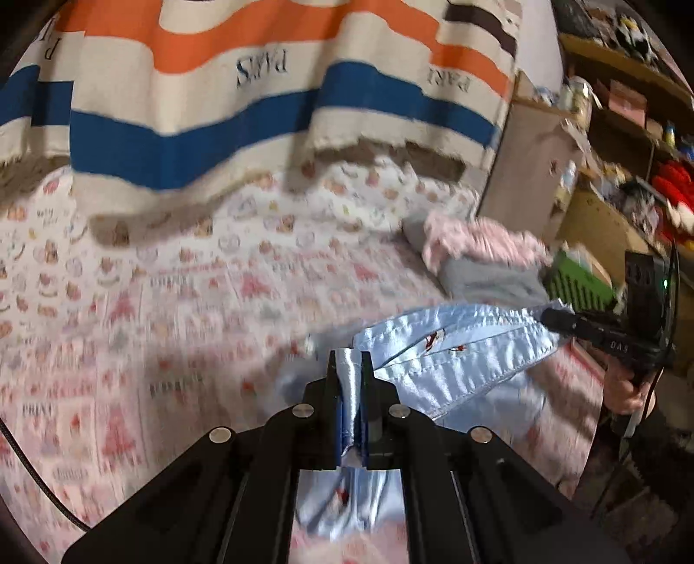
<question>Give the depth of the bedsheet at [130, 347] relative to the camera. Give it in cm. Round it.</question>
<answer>19</answer>
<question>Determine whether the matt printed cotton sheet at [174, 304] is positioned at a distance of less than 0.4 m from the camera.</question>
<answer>Yes</answer>
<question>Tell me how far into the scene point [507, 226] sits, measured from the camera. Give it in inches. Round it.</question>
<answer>25</answer>
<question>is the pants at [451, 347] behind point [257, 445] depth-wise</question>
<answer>Yes</answer>
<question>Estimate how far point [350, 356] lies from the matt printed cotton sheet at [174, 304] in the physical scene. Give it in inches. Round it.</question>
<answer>10</answer>
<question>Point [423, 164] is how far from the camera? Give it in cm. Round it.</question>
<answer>62</answer>
